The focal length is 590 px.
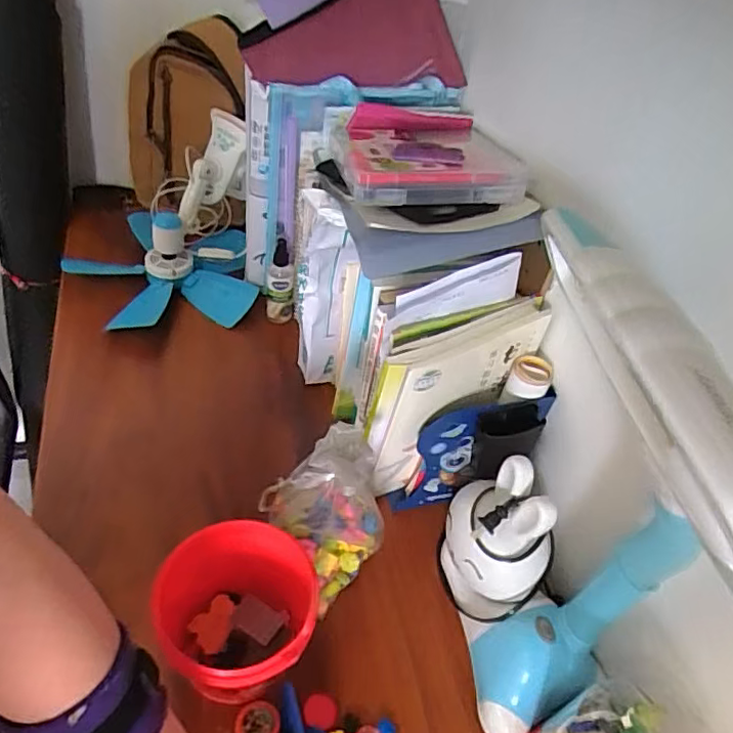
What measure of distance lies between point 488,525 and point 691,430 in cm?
32.3

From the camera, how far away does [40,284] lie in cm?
104.1

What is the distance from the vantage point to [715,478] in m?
0.250

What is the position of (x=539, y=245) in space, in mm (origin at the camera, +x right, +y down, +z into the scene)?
(178, -125, 610)

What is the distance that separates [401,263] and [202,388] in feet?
1.396

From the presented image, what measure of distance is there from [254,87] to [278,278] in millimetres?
262

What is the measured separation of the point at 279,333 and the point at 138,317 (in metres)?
0.209

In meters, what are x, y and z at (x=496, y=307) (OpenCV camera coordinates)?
(0.133, -0.060, 0.605)

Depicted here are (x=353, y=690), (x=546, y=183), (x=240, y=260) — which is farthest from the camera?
(x=240, y=260)

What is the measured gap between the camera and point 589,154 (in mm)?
1137

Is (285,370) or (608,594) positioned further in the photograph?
(285,370)

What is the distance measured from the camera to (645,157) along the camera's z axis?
117.3cm

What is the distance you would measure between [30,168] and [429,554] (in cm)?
87.7

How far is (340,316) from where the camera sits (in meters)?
0.785

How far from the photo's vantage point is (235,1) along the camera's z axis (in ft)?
2.535

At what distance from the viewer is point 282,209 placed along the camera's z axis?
2.826 feet

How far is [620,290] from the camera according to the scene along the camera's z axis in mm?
345

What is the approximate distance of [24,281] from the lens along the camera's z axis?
1039 millimetres

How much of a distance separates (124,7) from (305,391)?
2.341 ft

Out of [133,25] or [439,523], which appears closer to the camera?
[439,523]

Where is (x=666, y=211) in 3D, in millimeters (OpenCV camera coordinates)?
(652, -336, 1281)

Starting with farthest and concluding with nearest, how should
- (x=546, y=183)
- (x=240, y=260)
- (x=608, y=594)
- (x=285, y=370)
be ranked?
(x=240, y=260) > (x=285, y=370) > (x=546, y=183) > (x=608, y=594)

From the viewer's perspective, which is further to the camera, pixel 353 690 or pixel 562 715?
pixel 353 690
